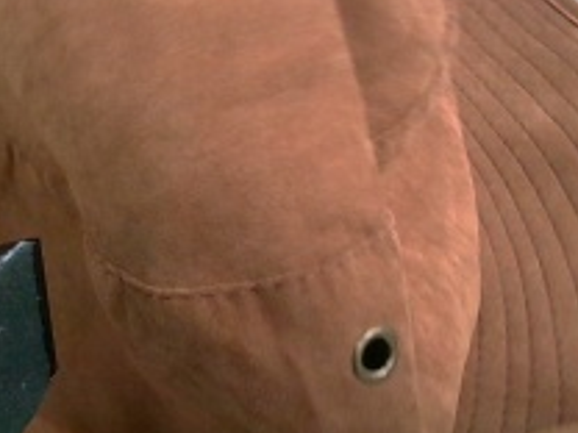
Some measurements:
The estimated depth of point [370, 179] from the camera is 9.0 cm.
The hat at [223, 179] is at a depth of 8.1 cm.
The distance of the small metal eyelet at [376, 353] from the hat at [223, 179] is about 3.3 cm.
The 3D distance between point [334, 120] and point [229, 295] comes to 2.9 cm.
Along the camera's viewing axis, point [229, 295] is 8.2 cm out.
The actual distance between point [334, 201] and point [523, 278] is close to 13.1 cm.
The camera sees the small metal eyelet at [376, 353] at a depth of 8.8 cm.
